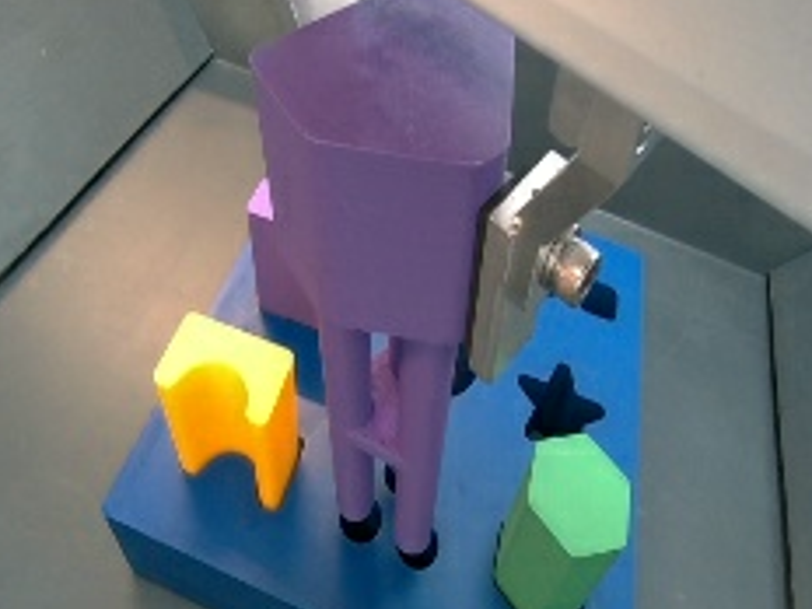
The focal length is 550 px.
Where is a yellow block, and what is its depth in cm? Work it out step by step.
Location: (222, 386)
Edges: (206, 468), (258, 338)
Apparent span = √((258 − 206)² + (468 − 338)²) = 140 px
True span ≈ 6.2 cm
Depth = focal length × true span / apparent span = 550 × 6.2 / 140 = 24.4 cm
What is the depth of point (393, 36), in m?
0.127
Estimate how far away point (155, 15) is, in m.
0.462
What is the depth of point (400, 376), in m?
0.161
